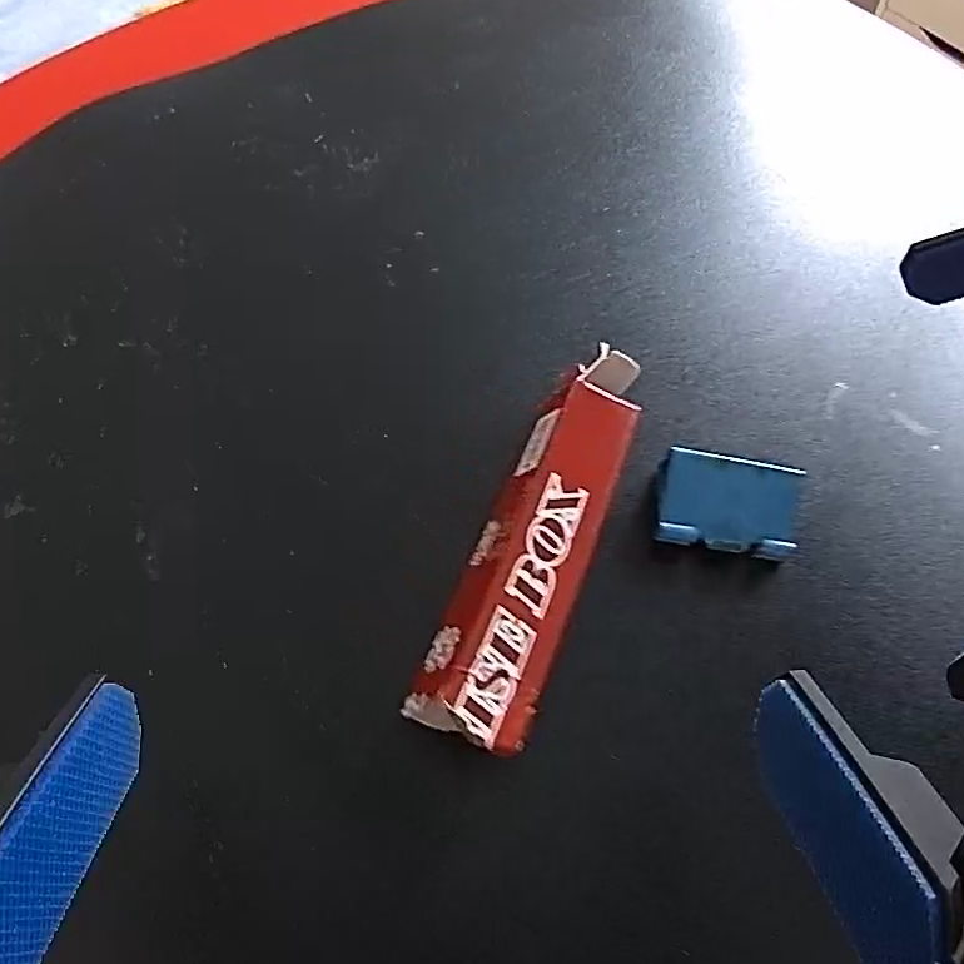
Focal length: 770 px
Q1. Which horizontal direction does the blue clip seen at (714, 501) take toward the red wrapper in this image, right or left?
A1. Left.

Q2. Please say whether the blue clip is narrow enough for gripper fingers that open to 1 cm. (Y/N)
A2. N.

